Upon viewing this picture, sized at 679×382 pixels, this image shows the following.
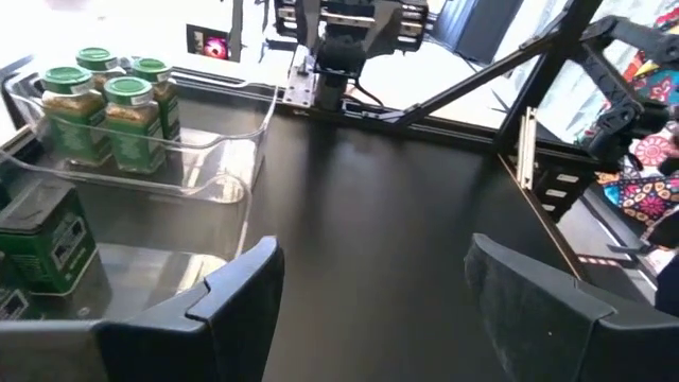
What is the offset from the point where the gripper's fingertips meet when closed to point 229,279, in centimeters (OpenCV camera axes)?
(-3.5, -0.1, -3.5)

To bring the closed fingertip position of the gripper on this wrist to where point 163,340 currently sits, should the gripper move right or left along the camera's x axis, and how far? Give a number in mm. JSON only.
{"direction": "left", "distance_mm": 34}

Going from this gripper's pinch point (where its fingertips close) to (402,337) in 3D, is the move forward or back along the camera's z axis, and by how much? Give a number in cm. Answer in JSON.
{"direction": "forward", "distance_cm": 23.2}

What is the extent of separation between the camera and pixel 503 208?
1.797ft

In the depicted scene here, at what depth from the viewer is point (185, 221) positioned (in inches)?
15.46

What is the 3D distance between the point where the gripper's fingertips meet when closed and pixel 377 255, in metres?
0.315

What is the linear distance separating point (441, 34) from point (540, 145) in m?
3.868

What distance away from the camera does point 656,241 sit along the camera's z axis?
5.984 feet

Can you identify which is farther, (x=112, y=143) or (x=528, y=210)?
(x=528, y=210)

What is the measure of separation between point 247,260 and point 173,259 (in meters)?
0.309

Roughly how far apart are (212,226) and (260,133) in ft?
0.663

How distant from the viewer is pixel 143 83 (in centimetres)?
38.4

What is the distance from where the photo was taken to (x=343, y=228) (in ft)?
1.439

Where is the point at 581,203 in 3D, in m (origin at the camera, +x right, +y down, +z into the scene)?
(1.574, 0.055, 2.237)

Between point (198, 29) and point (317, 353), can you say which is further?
point (198, 29)

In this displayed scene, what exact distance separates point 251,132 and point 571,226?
2.094m

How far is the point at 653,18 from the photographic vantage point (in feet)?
6.560

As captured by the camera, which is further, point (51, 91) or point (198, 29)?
point (198, 29)

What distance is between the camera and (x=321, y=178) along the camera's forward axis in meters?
0.506

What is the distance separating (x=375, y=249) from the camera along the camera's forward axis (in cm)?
42.3

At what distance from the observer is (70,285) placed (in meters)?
0.300

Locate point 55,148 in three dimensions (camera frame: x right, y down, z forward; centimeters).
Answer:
(-33.2, -5.4, 39.2)

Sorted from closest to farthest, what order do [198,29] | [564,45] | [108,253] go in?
[108,253] → [564,45] → [198,29]

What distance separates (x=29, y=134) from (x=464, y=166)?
2.112 ft

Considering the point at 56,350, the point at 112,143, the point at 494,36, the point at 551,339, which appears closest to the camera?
the point at 56,350

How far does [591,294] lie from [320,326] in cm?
29.6

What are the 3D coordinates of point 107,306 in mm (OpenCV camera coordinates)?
(-208, 99, 301)
